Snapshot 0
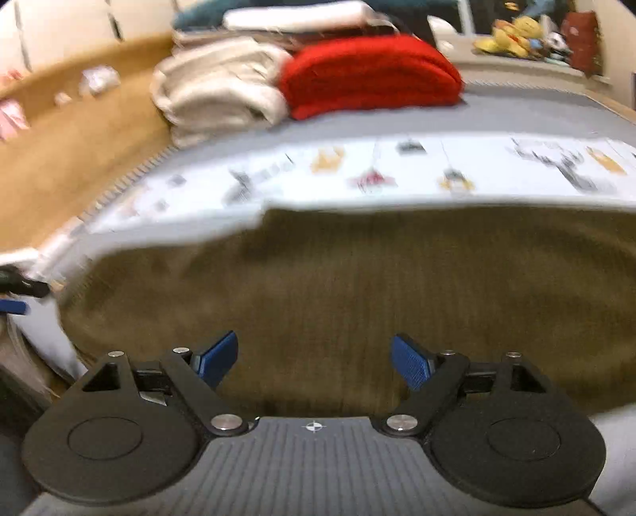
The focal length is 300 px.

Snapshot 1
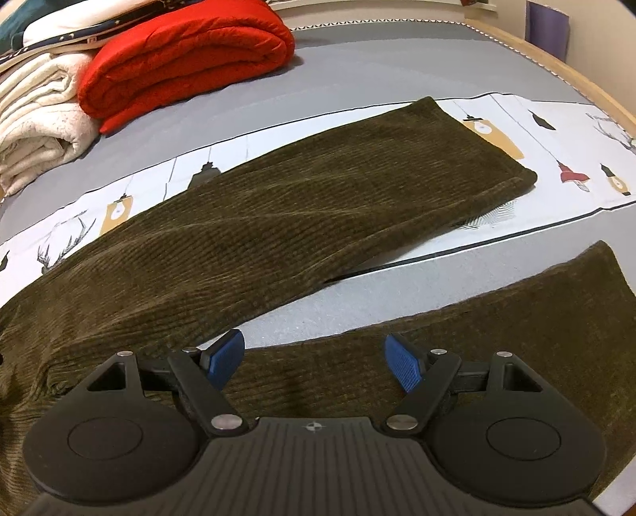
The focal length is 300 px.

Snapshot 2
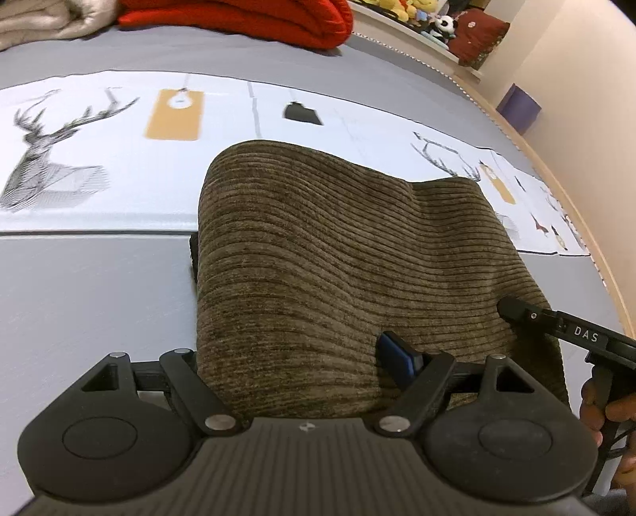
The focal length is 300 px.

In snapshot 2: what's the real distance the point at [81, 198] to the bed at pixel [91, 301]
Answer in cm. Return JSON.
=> {"answer_cm": 9.6}
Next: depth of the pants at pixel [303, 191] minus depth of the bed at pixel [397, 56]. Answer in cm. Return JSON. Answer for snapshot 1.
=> {"answer_cm": -27.3}
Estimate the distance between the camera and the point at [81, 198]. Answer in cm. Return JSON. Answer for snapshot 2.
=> {"answer_cm": 18.4}
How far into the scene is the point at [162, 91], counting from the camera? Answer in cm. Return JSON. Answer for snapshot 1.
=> {"answer_cm": 59.2}
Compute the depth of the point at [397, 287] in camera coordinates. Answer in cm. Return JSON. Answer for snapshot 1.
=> {"answer_cm": 25.9}
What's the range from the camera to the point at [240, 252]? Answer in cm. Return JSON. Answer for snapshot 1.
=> {"answer_cm": 29.2}
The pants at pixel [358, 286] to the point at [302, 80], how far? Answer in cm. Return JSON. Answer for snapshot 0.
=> {"answer_cm": 82.3}
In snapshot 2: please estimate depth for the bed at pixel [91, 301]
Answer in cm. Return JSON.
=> {"answer_cm": 15.2}
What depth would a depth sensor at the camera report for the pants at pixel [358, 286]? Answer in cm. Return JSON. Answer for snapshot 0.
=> {"answer_cm": 27.8}
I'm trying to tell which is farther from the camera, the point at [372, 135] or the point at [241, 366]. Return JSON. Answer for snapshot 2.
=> {"answer": "point at [372, 135]"}
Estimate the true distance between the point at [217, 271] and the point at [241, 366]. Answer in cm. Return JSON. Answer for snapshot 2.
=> {"answer_cm": 4.0}
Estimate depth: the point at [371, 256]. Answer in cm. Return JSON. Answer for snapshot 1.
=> {"answer_cm": 27.3}
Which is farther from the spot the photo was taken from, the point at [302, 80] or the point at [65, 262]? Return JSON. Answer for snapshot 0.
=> {"answer": "point at [302, 80]"}
